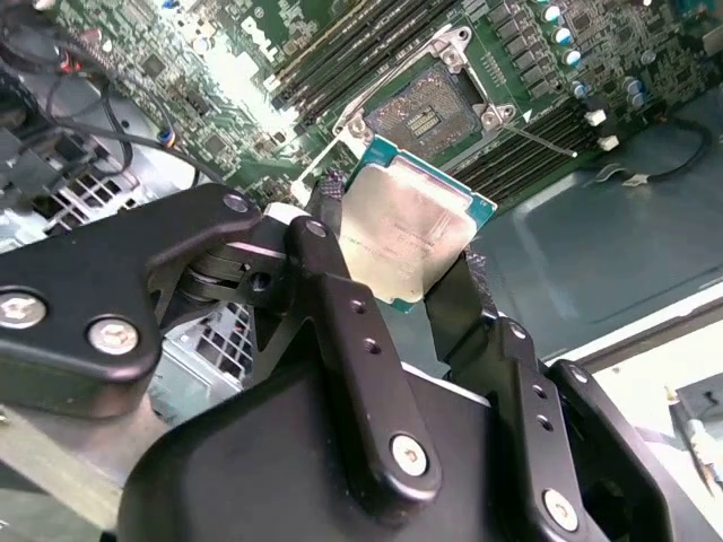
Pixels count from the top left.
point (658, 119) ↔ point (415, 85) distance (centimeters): 15.5
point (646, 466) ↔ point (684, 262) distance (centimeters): 15.6
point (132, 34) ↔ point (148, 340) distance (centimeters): 27.7
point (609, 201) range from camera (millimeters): 271
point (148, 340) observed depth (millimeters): 63
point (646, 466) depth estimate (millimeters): 89
